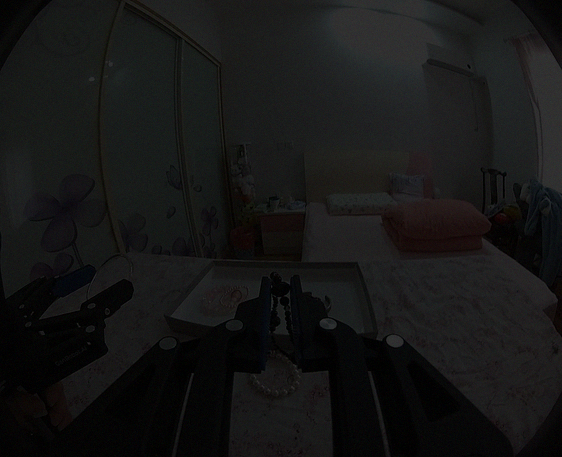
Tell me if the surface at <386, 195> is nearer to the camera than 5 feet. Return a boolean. false
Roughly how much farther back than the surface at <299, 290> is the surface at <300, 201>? 7.1 feet
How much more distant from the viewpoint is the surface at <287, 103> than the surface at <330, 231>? 1.8 feet
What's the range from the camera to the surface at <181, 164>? 5.0 feet
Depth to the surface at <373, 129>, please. 6.6 feet
